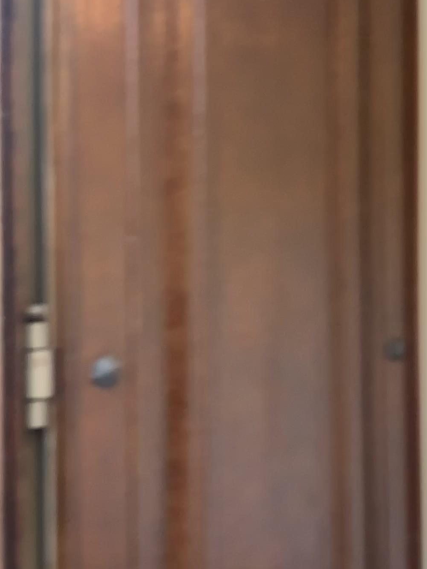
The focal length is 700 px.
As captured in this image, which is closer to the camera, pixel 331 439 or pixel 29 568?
pixel 29 568

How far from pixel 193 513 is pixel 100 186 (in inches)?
28.6

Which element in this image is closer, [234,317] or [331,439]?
[234,317]

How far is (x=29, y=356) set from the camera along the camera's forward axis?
1.36 meters

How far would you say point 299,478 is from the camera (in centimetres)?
174

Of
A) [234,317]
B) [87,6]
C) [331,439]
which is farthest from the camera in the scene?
[331,439]

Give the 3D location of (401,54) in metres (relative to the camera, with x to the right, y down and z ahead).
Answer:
(0.55, -0.67, 2.03)

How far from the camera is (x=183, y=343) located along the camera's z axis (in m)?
1.50

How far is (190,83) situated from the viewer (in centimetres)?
152

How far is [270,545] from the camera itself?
167cm

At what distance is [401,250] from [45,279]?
3.64 feet

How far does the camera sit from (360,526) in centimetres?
189

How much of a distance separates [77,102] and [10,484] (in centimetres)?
74

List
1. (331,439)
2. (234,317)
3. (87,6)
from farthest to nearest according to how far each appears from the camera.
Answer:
(331,439) → (234,317) → (87,6)

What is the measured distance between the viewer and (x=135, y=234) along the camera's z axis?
1.45 metres

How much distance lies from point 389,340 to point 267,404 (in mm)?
498

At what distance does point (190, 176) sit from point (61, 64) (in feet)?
1.13

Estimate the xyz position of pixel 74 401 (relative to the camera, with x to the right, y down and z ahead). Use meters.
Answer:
(-0.27, 0.23, 1.35)

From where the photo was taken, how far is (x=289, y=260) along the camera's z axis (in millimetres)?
1737

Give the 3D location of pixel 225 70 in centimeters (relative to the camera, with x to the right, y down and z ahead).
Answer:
(3, -49, 161)

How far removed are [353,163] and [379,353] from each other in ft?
1.76

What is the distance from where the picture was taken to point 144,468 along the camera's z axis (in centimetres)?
145
